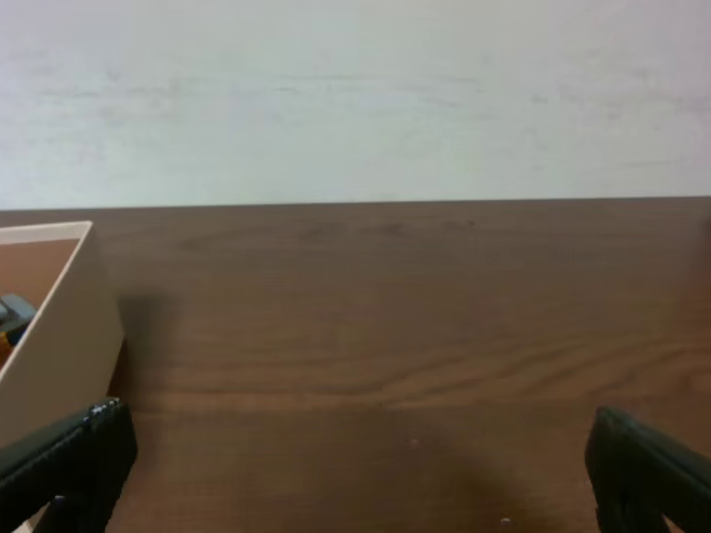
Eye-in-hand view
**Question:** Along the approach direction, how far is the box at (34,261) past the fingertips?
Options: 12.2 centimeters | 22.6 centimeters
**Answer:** 22.6 centimeters

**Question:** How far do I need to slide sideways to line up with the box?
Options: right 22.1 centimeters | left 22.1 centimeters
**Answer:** left 22.1 centimeters

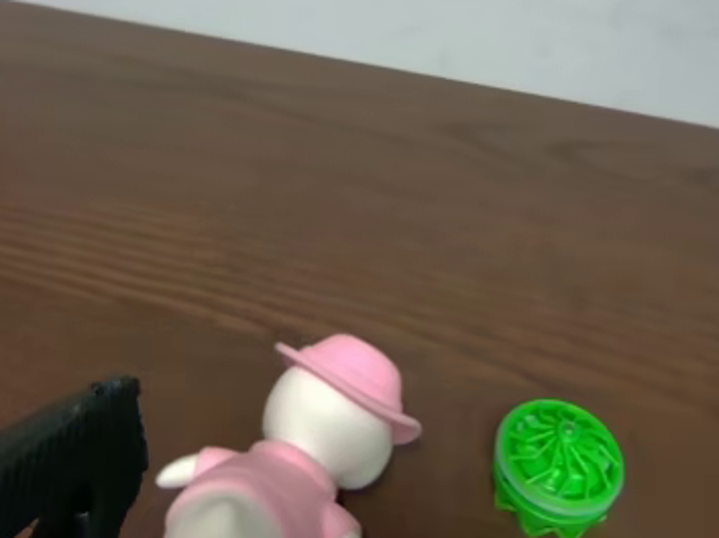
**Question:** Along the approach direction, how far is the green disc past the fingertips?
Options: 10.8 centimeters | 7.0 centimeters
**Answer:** 10.8 centimeters

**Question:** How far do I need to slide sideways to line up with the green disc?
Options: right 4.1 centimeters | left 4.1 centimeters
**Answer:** right 4.1 centimeters

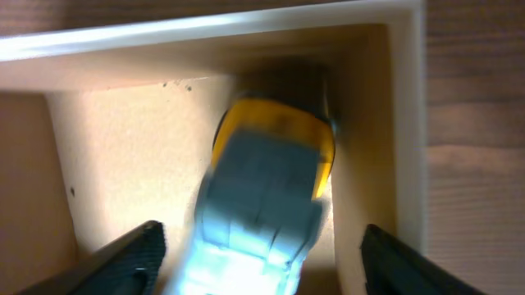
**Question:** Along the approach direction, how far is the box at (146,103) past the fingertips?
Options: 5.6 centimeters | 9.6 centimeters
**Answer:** 9.6 centimeters

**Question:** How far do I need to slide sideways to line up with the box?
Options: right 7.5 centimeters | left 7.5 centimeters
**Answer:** left 7.5 centimeters

